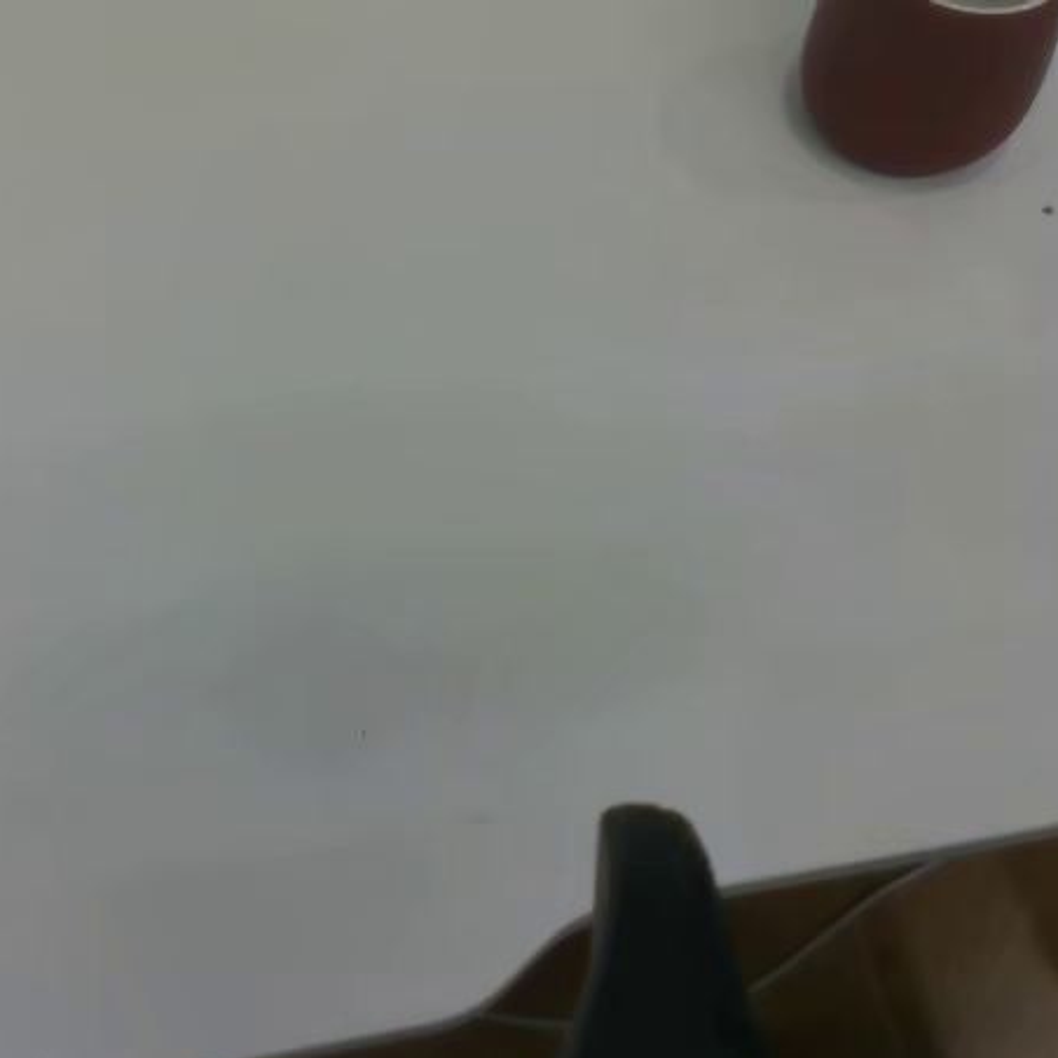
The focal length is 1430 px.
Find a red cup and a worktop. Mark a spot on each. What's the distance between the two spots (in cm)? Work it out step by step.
Red cup: at (921, 83), depth: about 53.7 cm
Worktop: at (244, 518), depth: about 51.9 cm
Difference across the image: about 29.8 cm
Depth difference = 53.7 - 51.9 = 1.8 cm
Straight-line distance = sqrt(difference across the image^2 + depth difference^2) = sqrt(29.8^2 + 1.8^2) = 29.9 cm
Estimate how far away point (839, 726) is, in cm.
48.5
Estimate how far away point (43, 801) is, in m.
0.471
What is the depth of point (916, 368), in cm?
54.8
